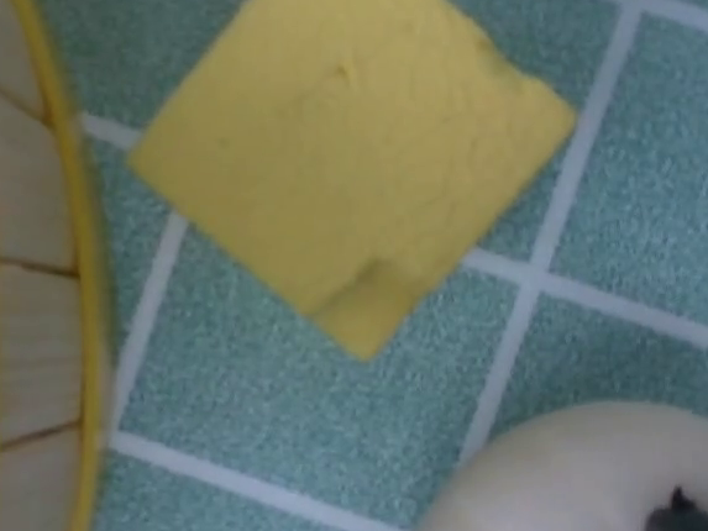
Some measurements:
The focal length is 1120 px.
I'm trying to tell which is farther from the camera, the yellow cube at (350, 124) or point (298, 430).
point (298, 430)
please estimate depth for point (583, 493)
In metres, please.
0.122 metres
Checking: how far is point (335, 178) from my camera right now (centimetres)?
12.6 centimetres
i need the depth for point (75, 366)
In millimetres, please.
131 millimetres
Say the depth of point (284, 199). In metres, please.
0.126 metres
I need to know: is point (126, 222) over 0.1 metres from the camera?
yes
